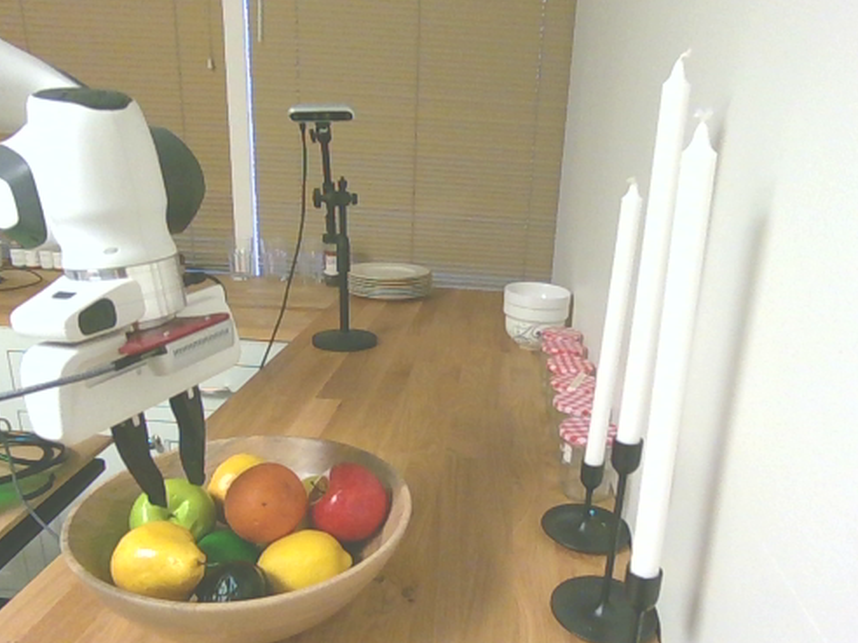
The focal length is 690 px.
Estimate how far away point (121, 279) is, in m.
0.53
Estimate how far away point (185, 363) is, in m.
0.61
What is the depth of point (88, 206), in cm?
50.7
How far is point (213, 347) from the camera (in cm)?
64.3
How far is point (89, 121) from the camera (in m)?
0.49
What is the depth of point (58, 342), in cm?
50.6
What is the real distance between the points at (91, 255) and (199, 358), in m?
0.14
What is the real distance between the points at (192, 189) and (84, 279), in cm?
15.7
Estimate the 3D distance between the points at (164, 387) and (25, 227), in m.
0.16
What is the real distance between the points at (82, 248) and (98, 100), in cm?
10.9
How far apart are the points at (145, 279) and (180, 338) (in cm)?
8.4
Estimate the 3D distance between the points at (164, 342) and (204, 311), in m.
0.05
